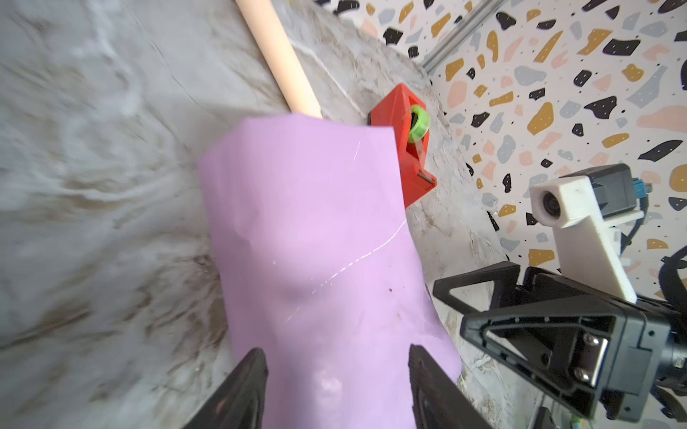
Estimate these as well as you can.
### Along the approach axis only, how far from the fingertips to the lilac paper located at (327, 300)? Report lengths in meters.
0.040 meters

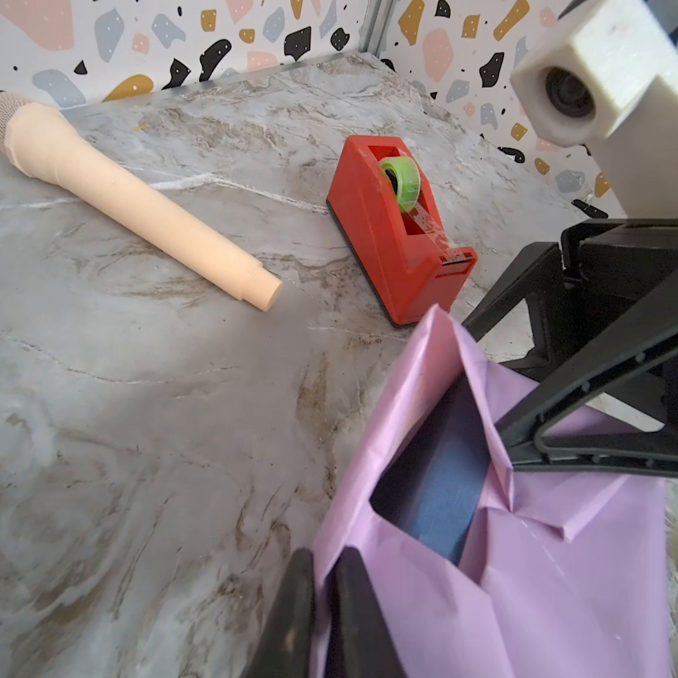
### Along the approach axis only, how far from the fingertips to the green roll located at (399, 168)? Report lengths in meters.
0.270 meters

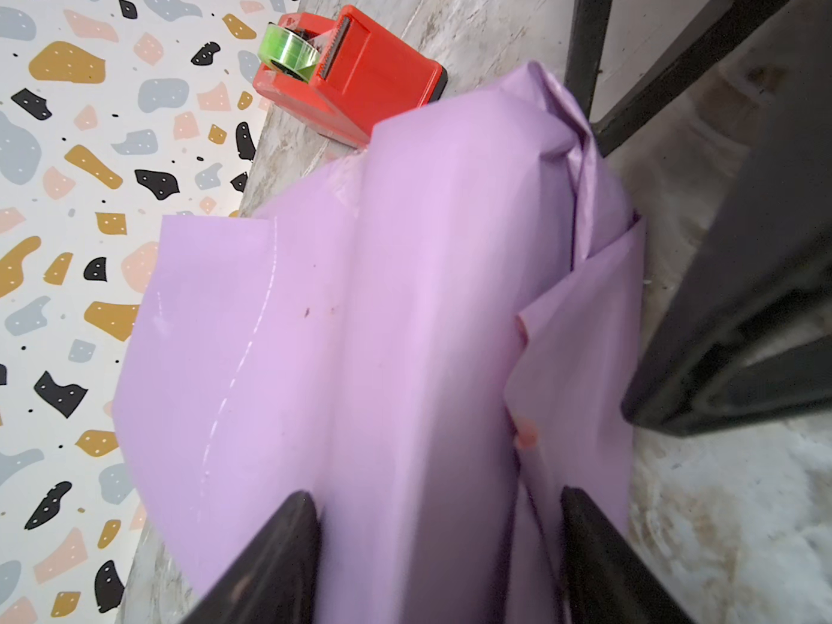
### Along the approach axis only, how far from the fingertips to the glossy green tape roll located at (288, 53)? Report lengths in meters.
0.237 meters

